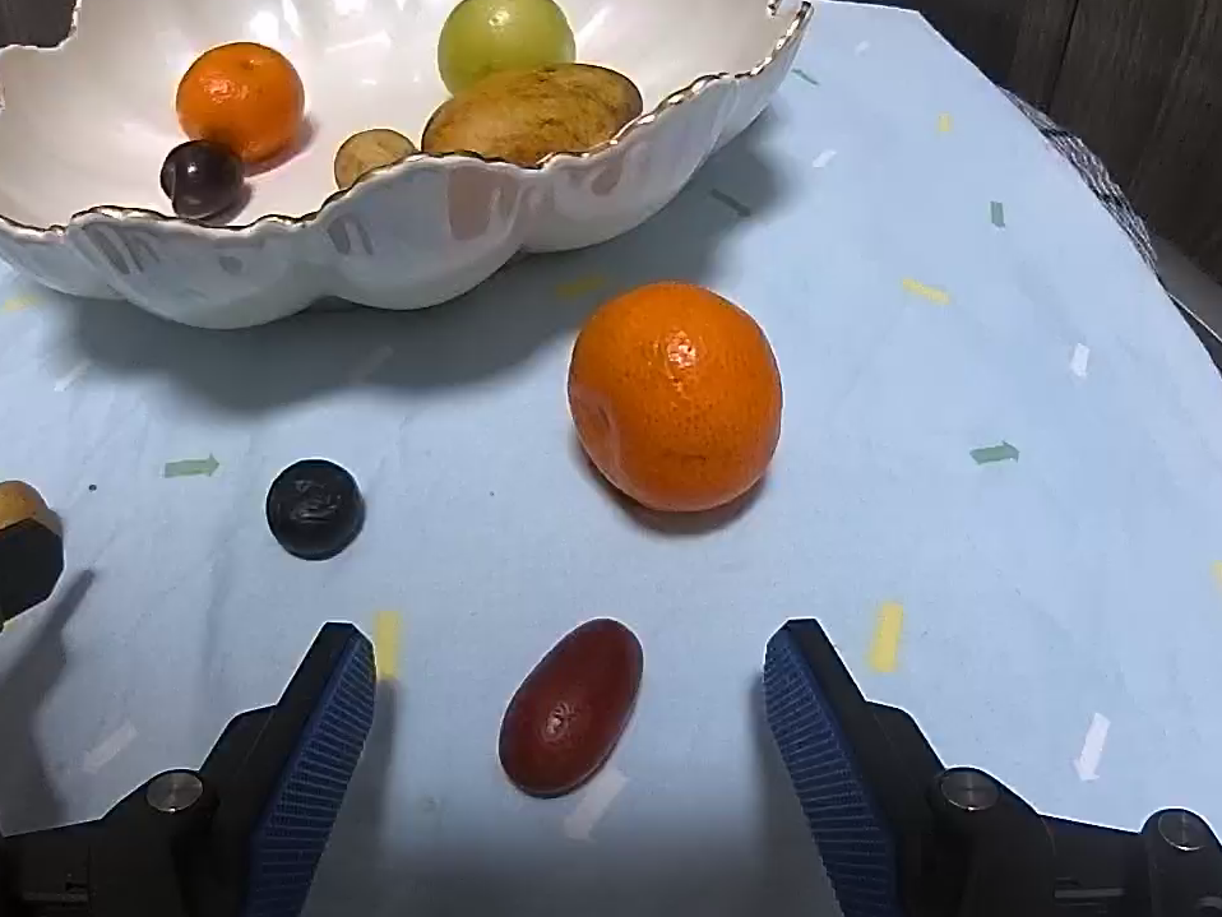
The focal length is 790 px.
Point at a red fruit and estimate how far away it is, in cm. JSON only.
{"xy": [569, 704], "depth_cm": 12.2}
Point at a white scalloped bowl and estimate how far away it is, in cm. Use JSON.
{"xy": [251, 283], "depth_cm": 15.4}
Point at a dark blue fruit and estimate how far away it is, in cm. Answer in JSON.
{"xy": [314, 508], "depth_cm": 15.7}
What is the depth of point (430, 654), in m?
0.143
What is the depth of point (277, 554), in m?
0.159
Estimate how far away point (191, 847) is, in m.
0.066
